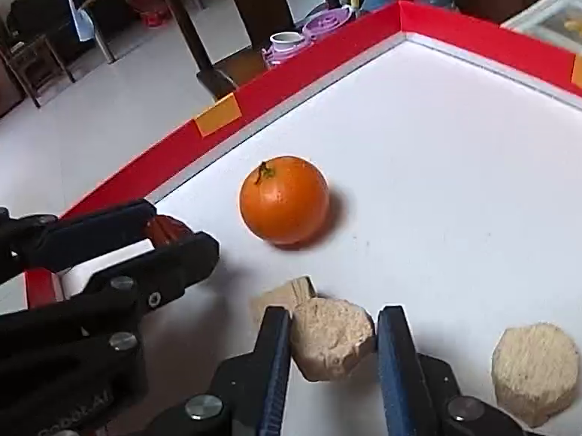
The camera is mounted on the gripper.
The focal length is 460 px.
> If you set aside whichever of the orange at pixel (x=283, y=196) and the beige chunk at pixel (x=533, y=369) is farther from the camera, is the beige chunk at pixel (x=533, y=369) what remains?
Yes.
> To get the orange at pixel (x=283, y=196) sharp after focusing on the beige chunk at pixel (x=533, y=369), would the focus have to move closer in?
No.
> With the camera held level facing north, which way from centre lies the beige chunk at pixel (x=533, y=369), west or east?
East.
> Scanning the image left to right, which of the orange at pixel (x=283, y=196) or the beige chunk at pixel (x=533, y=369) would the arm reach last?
The beige chunk.
